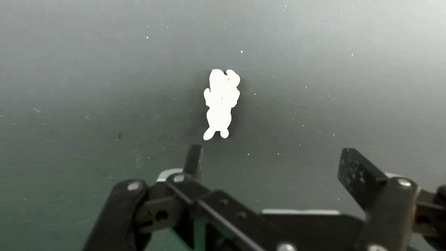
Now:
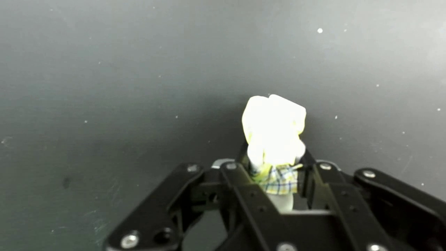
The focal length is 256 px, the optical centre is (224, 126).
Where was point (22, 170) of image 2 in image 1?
[96, 131]
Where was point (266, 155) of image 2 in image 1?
[217, 114]
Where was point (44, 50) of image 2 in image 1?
[104, 69]
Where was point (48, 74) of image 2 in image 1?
[107, 81]
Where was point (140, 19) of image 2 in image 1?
[151, 51]
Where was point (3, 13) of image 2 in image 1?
[82, 52]
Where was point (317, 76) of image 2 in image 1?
[242, 73]
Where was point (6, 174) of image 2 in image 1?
[88, 133]
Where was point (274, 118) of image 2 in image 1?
[219, 97]
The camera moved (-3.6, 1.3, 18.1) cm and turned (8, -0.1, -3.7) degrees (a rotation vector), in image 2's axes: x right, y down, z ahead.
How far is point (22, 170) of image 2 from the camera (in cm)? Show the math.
In image 1: (96, 131)
Lens distortion: small
Corrected for the turn = (96, 131) rotated by (-8, 0.1, 3.7) degrees = (94, 159)
Shift in x = 94 - 22 = 72 px
Pixels from centre = 94 - 224 = -130 px
Depth = (focal length * move right - pixels from centre * move ahead) / shift = (256 * (-3.6) - (-130) * 18.1) / 72 = (-921.6 - (-2353)) / 72 = 1431.4 / 72 = 19.9 cm
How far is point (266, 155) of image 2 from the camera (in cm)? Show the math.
In image 1: (217, 114)
Lens distortion: small
Corrected for the turn = (217, 114) rotated by (-8, 0.1, 3.7) degrees = (217, 149)
Shift in x = 217 - 266 = -49 px
Pixels from centre = 217 - 224 = -7 px
Depth = (focal length * move right - pixels from centre * move ahead) / shift = (256 * (-3.6) - (-7) * 18.1) / (-49) = (-921.6 - (-126.7)) / (-49) = -794.9 / (-49) = 16.2 cm
